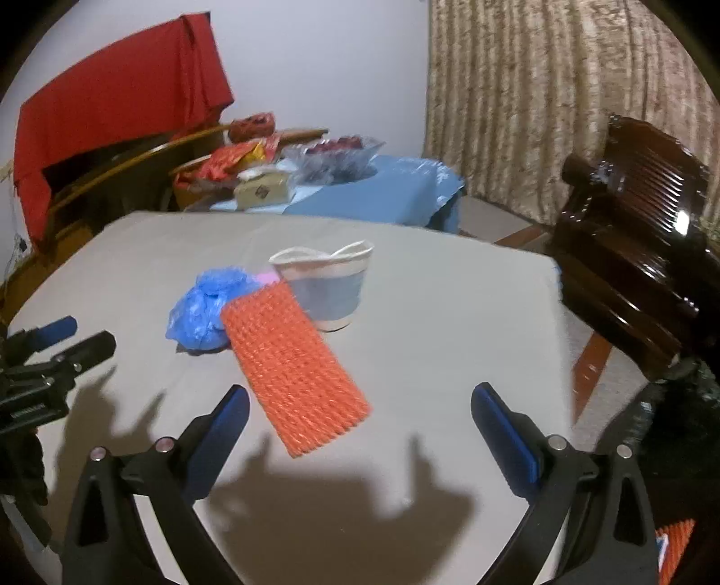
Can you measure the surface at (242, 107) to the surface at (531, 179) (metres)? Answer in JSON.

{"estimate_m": 1.963}

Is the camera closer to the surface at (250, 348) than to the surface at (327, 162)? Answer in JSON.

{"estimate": true}

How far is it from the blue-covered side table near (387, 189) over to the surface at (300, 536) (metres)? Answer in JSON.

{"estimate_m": 0.610}

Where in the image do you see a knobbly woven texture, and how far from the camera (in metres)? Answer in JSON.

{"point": [293, 369], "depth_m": 0.190}

